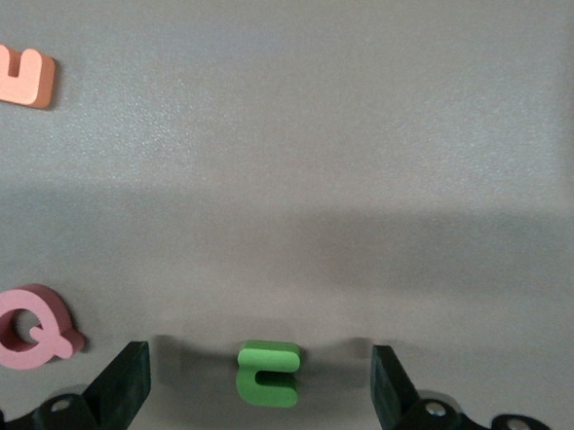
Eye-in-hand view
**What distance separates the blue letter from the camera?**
Not visible

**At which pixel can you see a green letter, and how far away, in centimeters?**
(x=268, y=374), 15.0 cm

